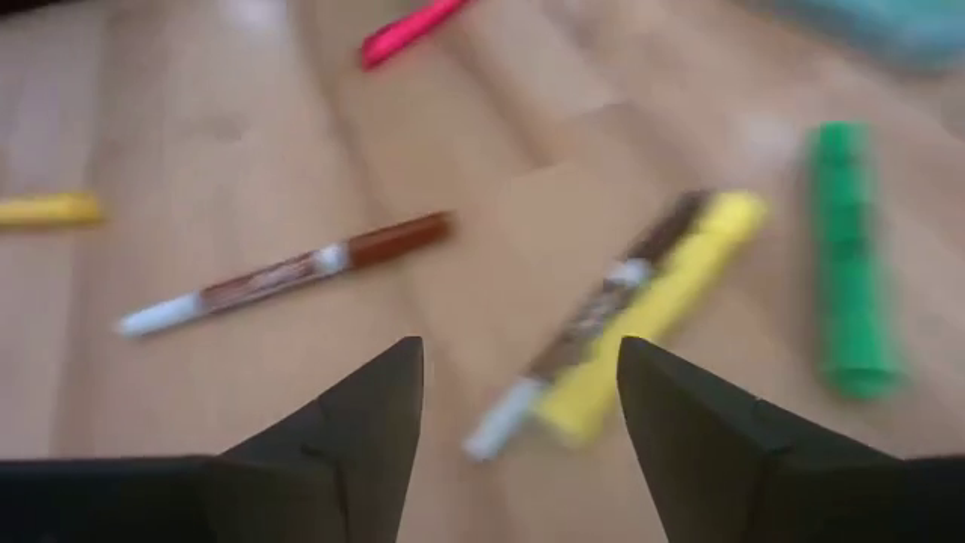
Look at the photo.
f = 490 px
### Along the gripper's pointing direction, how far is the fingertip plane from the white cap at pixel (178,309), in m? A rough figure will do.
0.08

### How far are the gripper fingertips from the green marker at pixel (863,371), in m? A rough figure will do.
0.11

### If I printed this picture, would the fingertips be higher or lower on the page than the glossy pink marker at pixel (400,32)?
Lower.

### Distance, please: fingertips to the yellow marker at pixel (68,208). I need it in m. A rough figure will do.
0.24

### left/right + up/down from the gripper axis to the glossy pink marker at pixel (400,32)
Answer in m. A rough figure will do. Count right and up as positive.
[-0.06, 0.09]

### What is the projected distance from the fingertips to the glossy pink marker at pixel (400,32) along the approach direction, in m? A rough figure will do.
0.22

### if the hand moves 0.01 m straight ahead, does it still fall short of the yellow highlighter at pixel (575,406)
Yes.

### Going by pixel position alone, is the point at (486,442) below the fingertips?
Yes.

